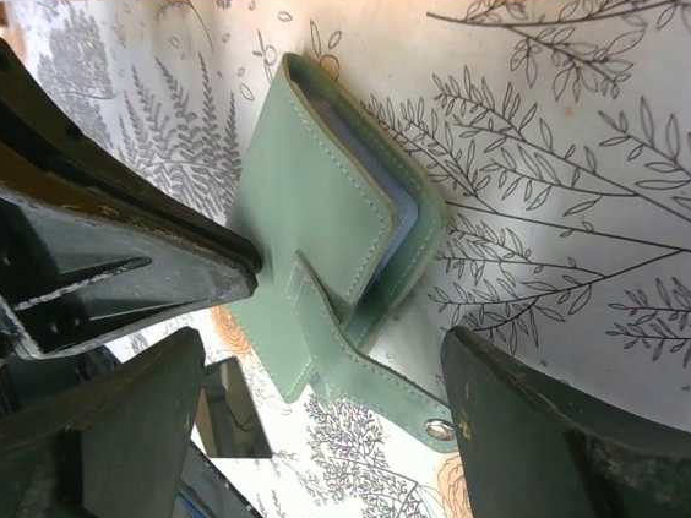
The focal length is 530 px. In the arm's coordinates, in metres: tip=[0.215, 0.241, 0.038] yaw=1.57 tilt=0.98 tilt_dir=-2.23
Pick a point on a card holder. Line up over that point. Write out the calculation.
Card holder: at (314, 213)
Going straight down, the gripper lands at: (353, 324)
Error right in the picture ≈ -0.017 m
Error up in the picture ≈ 0.031 m
Picture right, in the arm's axes = (cos(yaw), sin(yaw)) = (cos(1.57), sin(1.57)) = (0.001, 1.000)
Picture up, in the arm's axes = (-sin(yaw), cos(yaw)) = (-1.000, 0.001)
Move = error right * picture right + error up * picture up = -0.017 * (0.001, 1.000) + 0.031 * (-1.000, 0.001) = (-0.031, -0.017) m
Goal = tip + move = (0.215, 0.241) + (-0.031, -0.017) = (0.184, 0.224) m
Length of the move = sqrt((-0.031)^2 + (-0.017)^2) = 0.035 m
Lined up before moving (within 0.02 m)? 0.035 >= 0.02, so no
